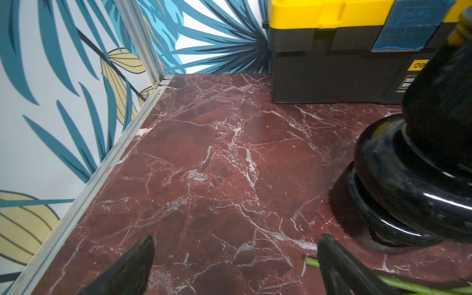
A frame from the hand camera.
Relative to the jaws, the side-to-side position of the toolbox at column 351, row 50 is 17.2 cm to the right.
The approach-axis offset between the TCP and the toolbox is 21.5 cm.
Aiming the end effector at the toolbox requires, in the camera image, a move up.
